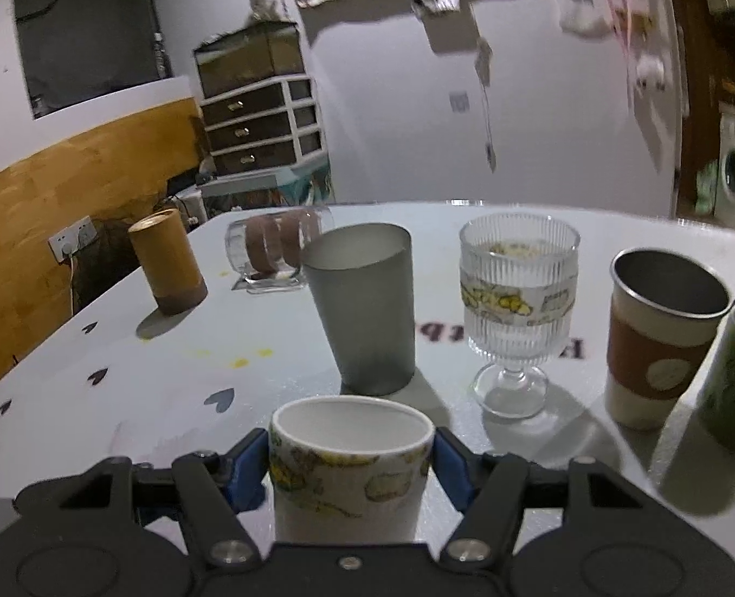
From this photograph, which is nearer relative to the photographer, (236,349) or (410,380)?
(410,380)

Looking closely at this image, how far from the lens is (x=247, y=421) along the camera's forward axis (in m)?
0.29

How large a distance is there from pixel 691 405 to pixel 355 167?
4.124 feet

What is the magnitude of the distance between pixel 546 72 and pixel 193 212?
1.18m

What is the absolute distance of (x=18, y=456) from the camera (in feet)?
0.90

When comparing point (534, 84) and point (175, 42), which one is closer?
point (534, 84)

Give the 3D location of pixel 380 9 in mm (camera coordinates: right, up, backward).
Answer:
(46, 883, -995)

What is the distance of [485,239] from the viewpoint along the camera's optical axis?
0.25 meters

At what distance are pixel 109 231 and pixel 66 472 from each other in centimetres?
92.0

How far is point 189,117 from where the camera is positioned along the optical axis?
4.565 feet

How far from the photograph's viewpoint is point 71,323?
0.52 meters

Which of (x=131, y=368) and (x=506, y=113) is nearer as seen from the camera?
(x=131, y=368)

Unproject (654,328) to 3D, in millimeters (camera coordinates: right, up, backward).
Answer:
(155, -12, -177)

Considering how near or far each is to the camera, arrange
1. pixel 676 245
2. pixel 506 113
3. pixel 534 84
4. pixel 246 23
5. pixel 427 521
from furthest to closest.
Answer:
pixel 246 23 > pixel 506 113 > pixel 534 84 > pixel 676 245 > pixel 427 521

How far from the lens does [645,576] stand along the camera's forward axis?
0.04 metres

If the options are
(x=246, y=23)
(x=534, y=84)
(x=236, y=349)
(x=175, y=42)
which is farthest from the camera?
(x=175, y=42)

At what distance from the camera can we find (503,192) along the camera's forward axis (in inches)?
46.11

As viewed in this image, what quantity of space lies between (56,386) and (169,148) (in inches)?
47.98

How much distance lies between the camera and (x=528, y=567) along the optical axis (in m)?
0.05

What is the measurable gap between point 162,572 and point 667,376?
0.820 ft

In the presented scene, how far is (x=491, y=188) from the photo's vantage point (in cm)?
118.1

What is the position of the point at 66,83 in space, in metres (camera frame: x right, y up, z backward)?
(-0.986, 0.757, -0.925)

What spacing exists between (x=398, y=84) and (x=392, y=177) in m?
0.32
